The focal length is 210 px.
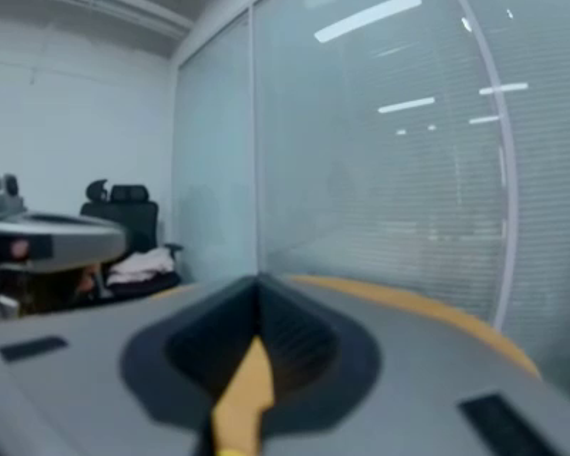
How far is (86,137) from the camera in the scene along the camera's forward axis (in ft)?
4.153

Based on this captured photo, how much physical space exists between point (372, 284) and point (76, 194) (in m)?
2.161

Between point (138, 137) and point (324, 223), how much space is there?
1.880 meters

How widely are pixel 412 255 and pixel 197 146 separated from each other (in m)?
1.527

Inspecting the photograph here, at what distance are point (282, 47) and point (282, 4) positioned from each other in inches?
12.44

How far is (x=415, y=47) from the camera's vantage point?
0.556 meters

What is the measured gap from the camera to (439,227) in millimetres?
667

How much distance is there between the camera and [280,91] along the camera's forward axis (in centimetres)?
94.7

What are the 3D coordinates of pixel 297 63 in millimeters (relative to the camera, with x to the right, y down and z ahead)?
(83, -796, 856)

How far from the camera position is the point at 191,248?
5.516 feet

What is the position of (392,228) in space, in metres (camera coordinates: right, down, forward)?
(0.390, 0.014, 0.767)

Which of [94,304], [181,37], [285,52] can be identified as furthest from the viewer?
[181,37]

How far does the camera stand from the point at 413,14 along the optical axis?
0.508 m

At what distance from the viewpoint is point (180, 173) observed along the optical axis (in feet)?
5.536

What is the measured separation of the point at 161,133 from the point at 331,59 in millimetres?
1811

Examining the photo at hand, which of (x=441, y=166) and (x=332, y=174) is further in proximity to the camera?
(x=332, y=174)

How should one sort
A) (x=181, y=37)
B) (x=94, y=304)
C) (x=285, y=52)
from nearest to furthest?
(x=285, y=52)
(x=94, y=304)
(x=181, y=37)

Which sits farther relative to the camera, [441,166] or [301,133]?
[301,133]

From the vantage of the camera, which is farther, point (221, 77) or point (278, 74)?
point (221, 77)

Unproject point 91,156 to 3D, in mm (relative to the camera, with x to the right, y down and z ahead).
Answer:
(-1666, -532, 1341)

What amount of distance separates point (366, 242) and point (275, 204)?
0.473 metres

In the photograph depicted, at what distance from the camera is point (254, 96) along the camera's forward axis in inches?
41.45

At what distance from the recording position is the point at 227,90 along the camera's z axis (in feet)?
3.896
